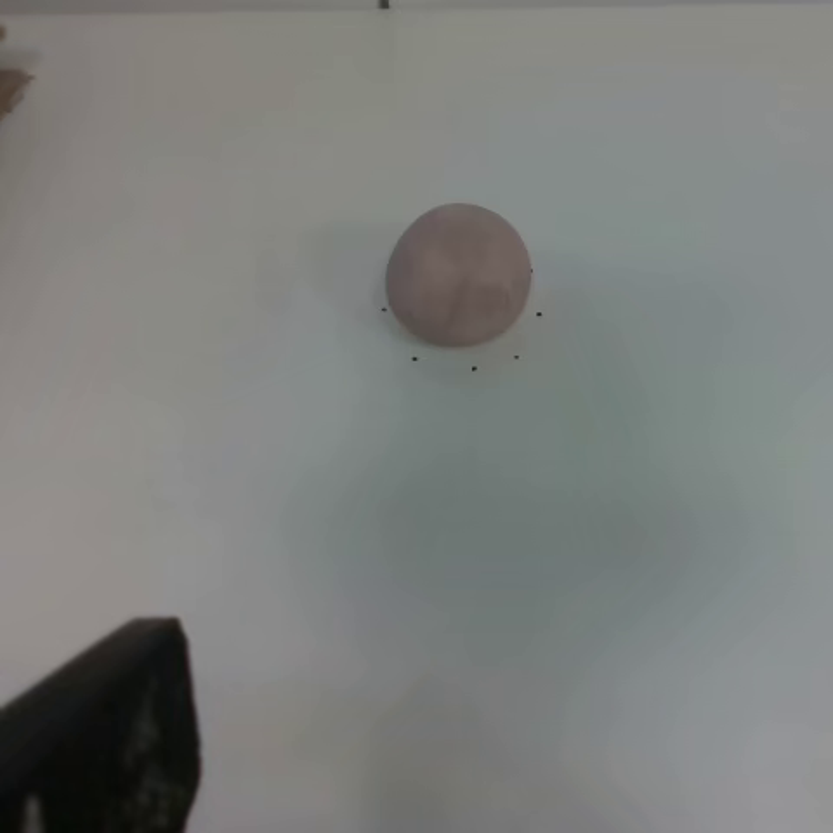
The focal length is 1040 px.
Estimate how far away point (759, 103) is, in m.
0.626
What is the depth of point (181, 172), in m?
0.598
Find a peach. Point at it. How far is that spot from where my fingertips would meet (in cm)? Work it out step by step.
Where the fingertips would meet: at (592, 691), depth: about 12.0 cm
Peach: at (460, 271), depth: about 45.2 cm
Forward = object depth - fingertip depth = 45.2 - 12.0 = 33.2 cm
Right of the fingertips: about -4.4 cm
Down from the fingertips: about -9.6 cm
Total distance = sqrt(forward^2 + right^2 + down^2) = sqrt(33.2^2 + (-4.4)^2 + (-9.6)^2) = 34.8 cm
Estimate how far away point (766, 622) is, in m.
0.404
